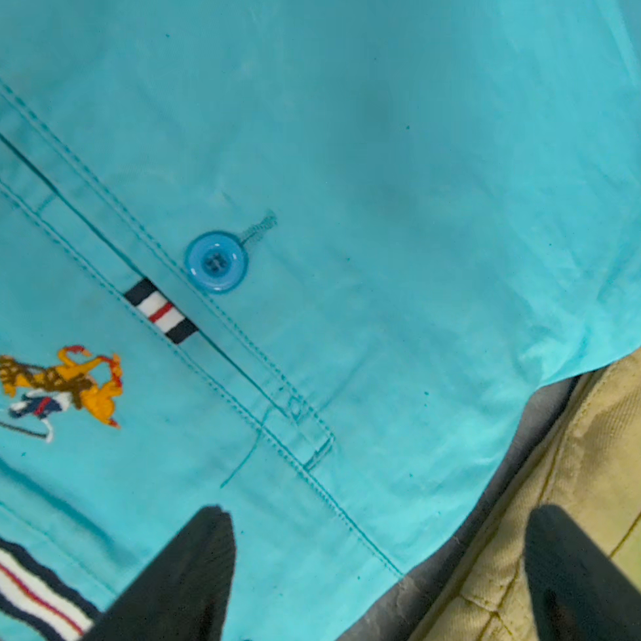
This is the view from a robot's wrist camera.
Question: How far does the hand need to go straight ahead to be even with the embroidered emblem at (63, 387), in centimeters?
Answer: I'd say 2.9 cm.

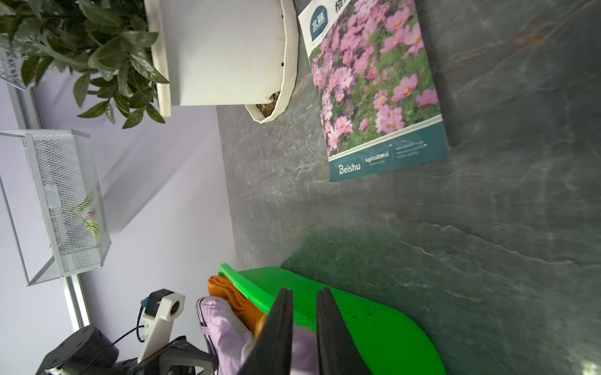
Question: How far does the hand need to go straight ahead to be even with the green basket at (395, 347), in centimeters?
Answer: I'd say 2.1 cm.

